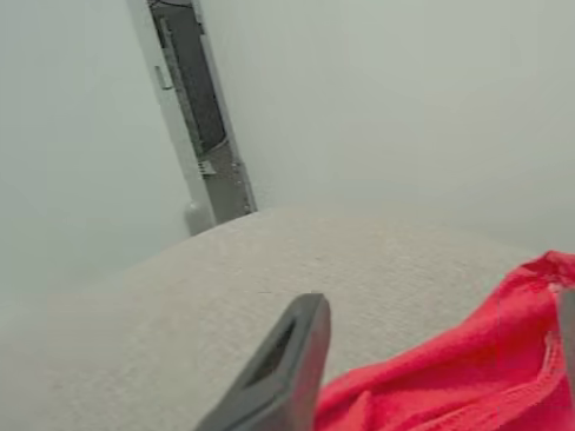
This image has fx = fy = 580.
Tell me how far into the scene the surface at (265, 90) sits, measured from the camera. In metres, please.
1.101 metres
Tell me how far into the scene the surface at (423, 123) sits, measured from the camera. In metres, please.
0.835 metres
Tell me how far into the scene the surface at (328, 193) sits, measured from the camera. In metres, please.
1.065 metres
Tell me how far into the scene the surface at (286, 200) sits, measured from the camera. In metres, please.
1.181 metres
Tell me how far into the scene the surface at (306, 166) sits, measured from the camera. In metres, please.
1.091 metres
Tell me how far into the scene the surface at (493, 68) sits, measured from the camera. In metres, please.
0.713 metres
